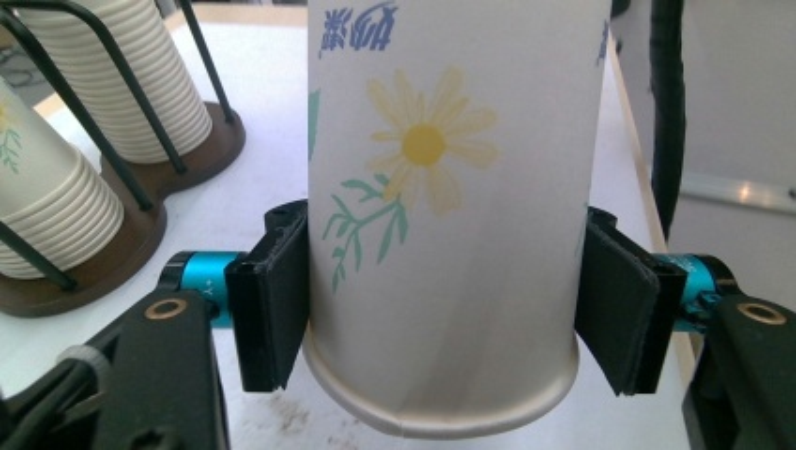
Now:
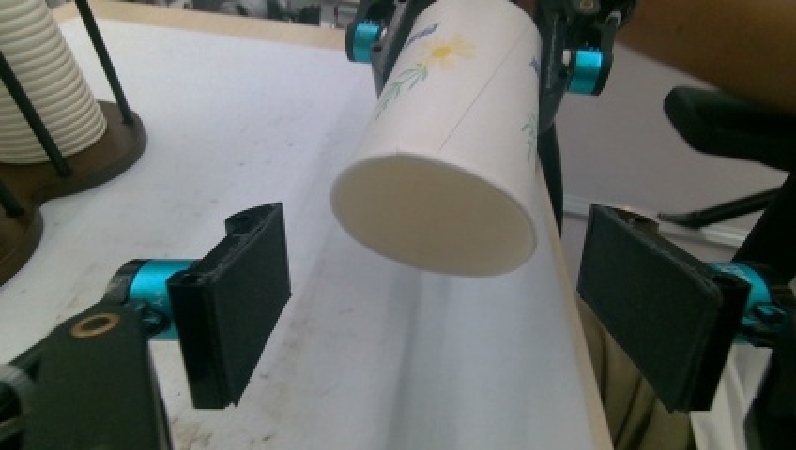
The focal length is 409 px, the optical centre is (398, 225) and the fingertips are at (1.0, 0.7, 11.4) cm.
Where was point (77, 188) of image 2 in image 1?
[192, 183]
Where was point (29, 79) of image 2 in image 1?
[152, 90]
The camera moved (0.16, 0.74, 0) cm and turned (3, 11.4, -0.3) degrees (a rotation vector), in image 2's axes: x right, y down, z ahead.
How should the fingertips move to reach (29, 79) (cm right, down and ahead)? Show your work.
Same point in image 1: (152, 90)
Lens distortion: small
With the camera's turn undone = (152, 90) rotated by (-3, -11.4, 0.3) degrees = (31, 92)
Shift in y = 92 - 79 = 13 px
Pixels from centre = 92 - 225 = -133 px
Depth = (focal length * move down - pixels from centre * move ahead) / shift = (409 * 0.74 - (-133) * 0) / 13 = (302.66 - 0) / 13 = 302.66 / 13 = 23.3 cm
Right of the camera ~ -21.2 cm
Down from the camera ~ -8.4 cm
From the fingertips = (right, down, depth) - fingertips = (-21.2, -8.4, 23.3) - (1.0, 0.7, 11.4) = (-22.2, -9.1, 11.9) cm
Would closing now pinch that exact spot? no
